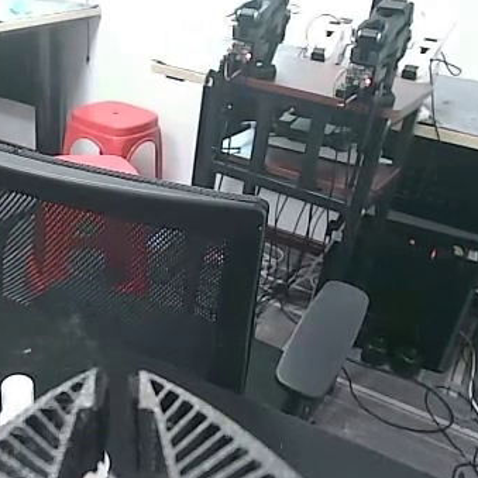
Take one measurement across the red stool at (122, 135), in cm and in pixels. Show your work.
True span ~ 28.8 cm
Edges: (69, 122), (161, 145)
Span in pixels = sqrt((161 - 69)**2 + (145 - 122)**2) = 95 px
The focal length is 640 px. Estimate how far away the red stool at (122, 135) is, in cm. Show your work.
Distance from the camera = focal length * true span / span in pixels = 640 * 28.8 / 95 = 194.0 cm
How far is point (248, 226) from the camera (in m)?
0.430
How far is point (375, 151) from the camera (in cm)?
106.0
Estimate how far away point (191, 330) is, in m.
0.535
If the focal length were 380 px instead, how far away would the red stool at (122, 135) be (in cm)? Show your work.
Distance from the camera = focal length * true span / span in pixels = 380 * 28.8 / 95 = 115.2 cm
